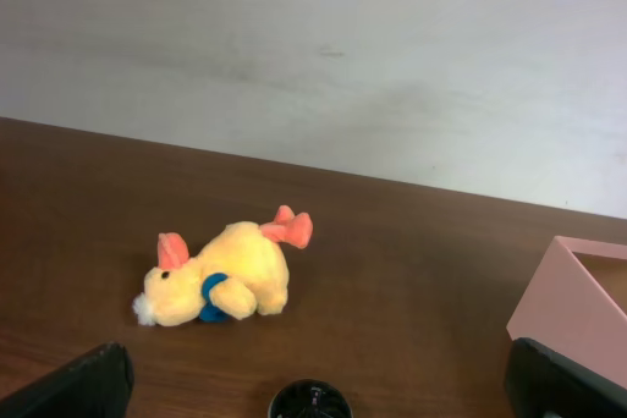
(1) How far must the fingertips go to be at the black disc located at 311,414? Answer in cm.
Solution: 16.4 centimetres
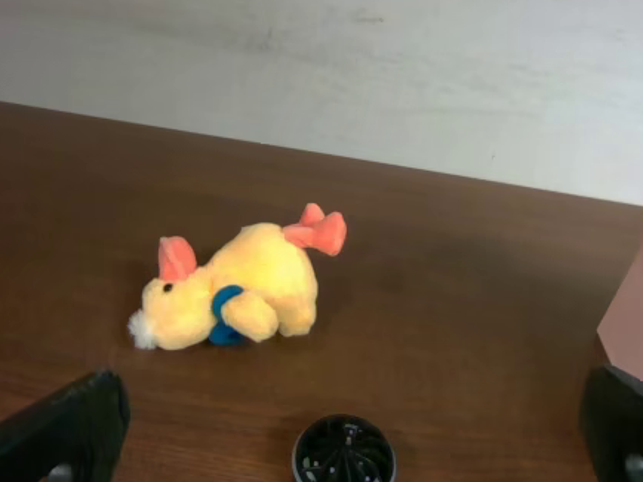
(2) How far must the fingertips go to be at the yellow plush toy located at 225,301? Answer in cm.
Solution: 22.1 centimetres
